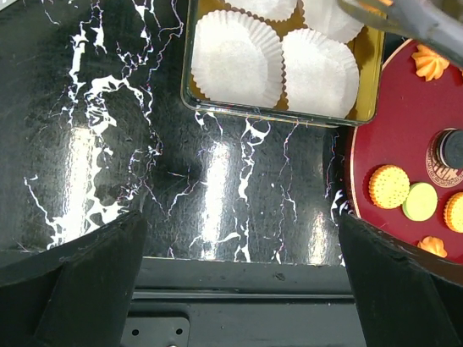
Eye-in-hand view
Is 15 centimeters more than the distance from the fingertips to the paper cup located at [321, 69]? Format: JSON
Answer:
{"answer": false}
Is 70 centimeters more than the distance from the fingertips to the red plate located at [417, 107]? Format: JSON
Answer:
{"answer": true}
